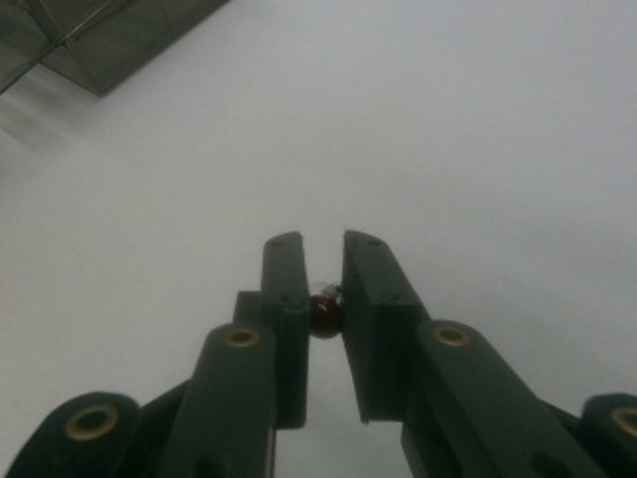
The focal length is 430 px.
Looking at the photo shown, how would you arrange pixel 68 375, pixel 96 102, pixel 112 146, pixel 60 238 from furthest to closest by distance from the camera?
pixel 96 102
pixel 112 146
pixel 60 238
pixel 68 375

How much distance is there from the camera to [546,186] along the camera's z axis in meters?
0.18

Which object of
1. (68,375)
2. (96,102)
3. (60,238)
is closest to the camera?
(68,375)

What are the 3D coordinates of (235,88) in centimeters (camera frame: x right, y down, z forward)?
(-4.6, -8.4, 23.9)

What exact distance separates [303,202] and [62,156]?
138mm

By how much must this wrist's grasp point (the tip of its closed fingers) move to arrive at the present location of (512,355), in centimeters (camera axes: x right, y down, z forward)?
(6.5, 3.2, 3.7)

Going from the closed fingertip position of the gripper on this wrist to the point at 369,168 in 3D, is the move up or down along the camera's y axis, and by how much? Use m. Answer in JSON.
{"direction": "up", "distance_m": 0.039}

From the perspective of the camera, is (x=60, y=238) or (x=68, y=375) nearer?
(x=68, y=375)

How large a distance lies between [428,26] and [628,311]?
0.590ft

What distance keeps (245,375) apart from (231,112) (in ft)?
0.63

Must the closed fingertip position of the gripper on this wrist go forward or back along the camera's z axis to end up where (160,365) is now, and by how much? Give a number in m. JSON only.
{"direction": "forward", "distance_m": 0.044}

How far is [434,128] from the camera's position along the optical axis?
0.21 meters

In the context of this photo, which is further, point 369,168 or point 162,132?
point 162,132

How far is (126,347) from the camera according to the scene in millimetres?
162

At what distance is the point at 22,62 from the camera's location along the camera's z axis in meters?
0.21

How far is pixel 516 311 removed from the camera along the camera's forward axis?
15.8 cm

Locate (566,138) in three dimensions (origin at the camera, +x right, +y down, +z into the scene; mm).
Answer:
(108, -44, 198)

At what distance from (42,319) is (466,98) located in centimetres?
21.8

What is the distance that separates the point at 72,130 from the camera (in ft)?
0.77

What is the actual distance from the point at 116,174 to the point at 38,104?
0.09m

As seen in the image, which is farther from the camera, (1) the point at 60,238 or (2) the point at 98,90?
(2) the point at 98,90

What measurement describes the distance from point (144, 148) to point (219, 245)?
0.08 metres

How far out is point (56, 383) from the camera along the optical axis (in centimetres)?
15.5

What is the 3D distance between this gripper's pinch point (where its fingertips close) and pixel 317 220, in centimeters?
7.5

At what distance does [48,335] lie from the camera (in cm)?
16.6

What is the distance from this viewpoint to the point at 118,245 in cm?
18.8

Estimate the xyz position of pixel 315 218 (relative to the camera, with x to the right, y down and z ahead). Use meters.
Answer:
(-0.002, -0.009, 0.187)
